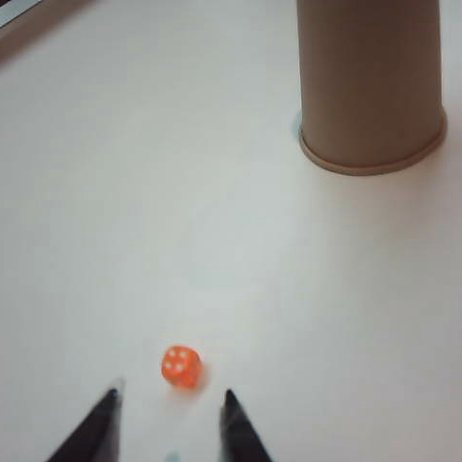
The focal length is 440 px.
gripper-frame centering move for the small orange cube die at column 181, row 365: left by 0.3 centimetres / down by 4.2 centimetres
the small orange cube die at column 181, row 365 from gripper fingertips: 6.8 centimetres
